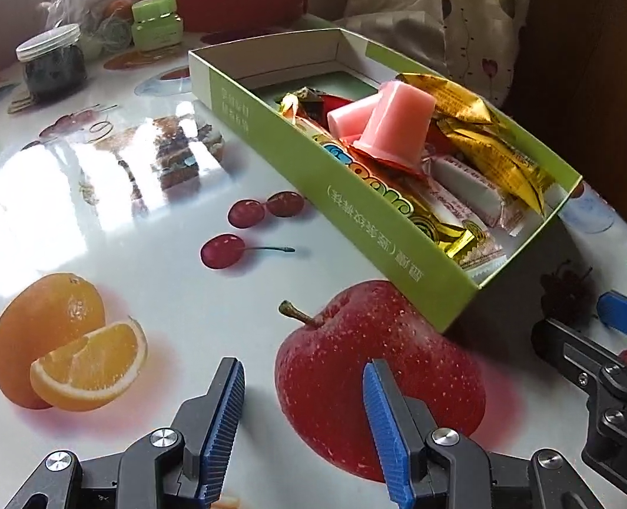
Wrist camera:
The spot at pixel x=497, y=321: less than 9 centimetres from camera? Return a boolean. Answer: false
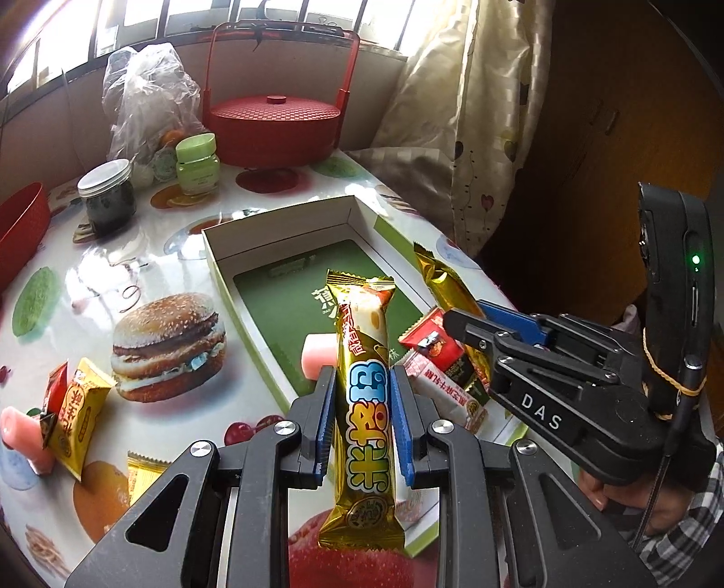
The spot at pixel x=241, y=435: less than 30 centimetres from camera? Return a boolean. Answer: true
